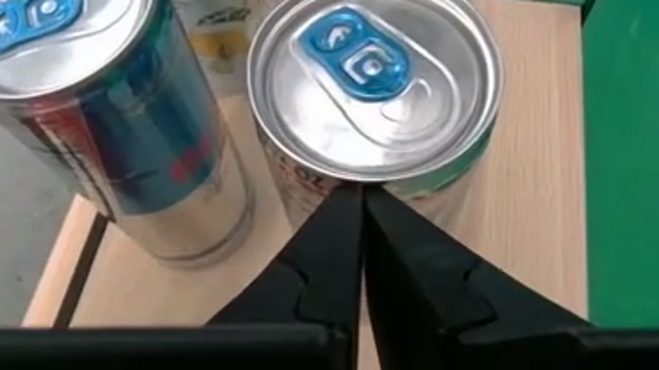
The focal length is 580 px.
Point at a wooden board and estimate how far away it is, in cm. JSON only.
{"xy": [520, 220], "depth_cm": 23.5}
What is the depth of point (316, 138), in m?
0.111
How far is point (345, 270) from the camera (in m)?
0.071
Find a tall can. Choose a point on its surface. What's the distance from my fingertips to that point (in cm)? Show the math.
Where the fingertips would meet: pixel (359, 211), depth ≈ 11.0 cm
Tall can: pixel (63, 43), depth ≈ 13.0 cm
Forward = object depth − fingertip depth = 13.0 − 11.0 = 2.0 cm
Right of the fingertips ≈ -6.5 cm
Down from the fingertips ≈ -3.4 cm
Straight-line distance = √(forward² + right² + down²) = √(2.0² + (-6.5)² + (-3.4)²) = 7.6 cm
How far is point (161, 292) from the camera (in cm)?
23.2
